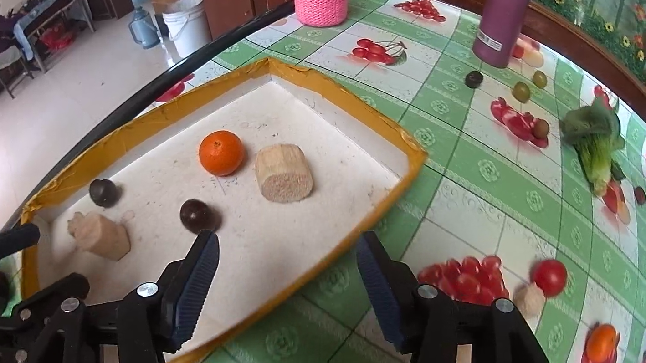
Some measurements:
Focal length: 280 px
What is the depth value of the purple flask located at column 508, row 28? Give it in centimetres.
24.9 cm.
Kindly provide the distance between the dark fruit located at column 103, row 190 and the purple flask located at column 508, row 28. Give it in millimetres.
Estimated: 495 mm.
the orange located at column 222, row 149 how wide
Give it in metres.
Somewhere near 0.035 m.
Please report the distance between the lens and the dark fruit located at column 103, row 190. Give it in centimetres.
The camera is 20.1 cm from the dark fruit located at column 103, row 190.
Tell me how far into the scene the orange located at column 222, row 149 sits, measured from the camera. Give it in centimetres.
Roughly 20.4 cm.
